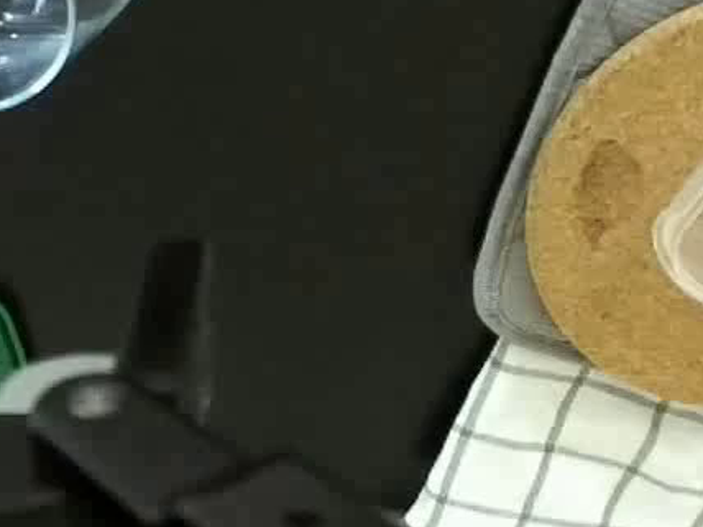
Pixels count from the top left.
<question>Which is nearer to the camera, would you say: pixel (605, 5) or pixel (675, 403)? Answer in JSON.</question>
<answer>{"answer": "pixel (605, 5)"}</answer>
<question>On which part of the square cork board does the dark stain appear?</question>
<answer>The cork-like board has a curved, rounded edge rather than a square one, and the dark stain is on its left part.</answer>
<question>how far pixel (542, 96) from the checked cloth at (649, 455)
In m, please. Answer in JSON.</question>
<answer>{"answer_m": 0.184}</answer>
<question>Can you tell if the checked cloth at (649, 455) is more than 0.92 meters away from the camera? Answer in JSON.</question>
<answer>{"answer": false}</answer>
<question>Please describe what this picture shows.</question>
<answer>The picture shows a dark surface viewed from above, with a rounded tan cork-like board resting on a grey tray and a white cloth with grey lines at the right, a clear glass-like object at the upper left, and part of a black gripper at the lower left.</answer>
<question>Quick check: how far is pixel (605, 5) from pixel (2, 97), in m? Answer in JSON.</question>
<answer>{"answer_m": 0.211}</answer>
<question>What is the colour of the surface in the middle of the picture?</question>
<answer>The surface in the middle of the picture is black.</answer>
